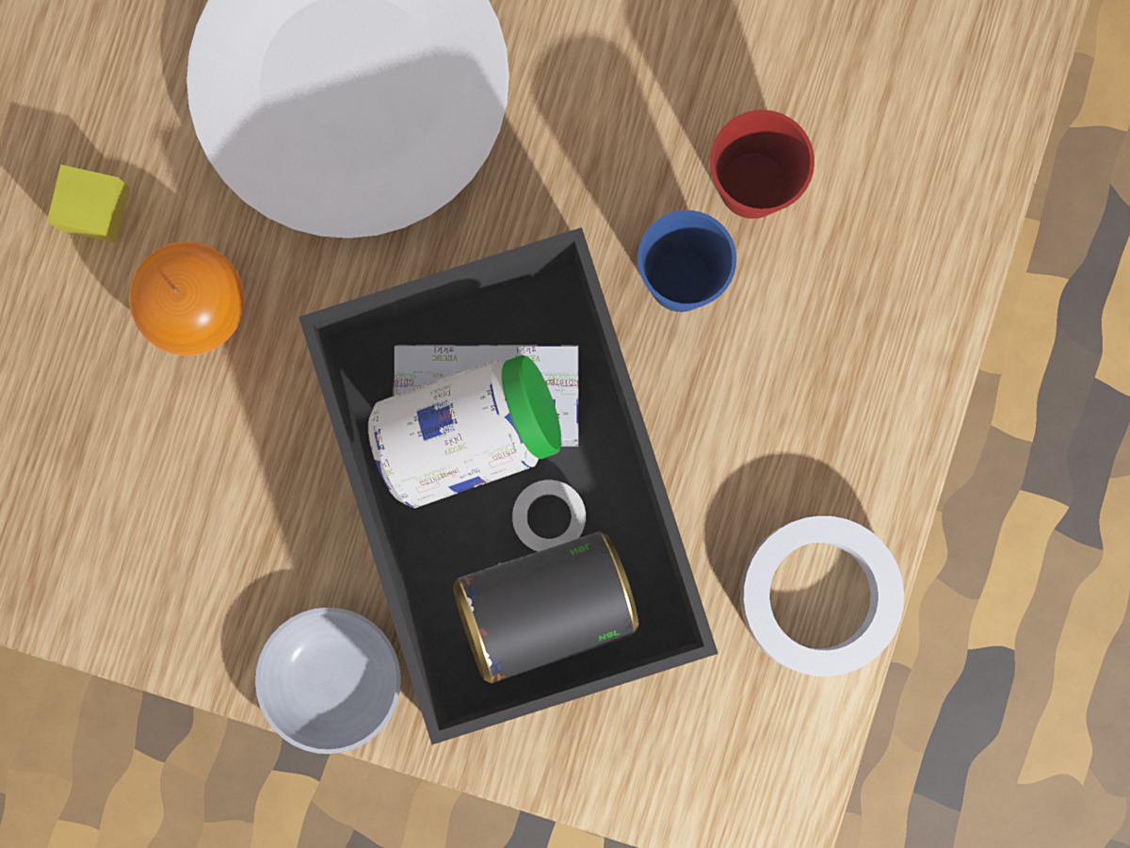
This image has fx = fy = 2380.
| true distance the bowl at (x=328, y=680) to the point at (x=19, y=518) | 0.25 meters |
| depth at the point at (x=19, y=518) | 1.71 meters |
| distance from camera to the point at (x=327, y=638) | 1.70 meters |
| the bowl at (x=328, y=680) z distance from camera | 1.70 meters |
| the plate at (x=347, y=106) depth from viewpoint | 1.73 meters |
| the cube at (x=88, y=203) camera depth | 1.69 meters |
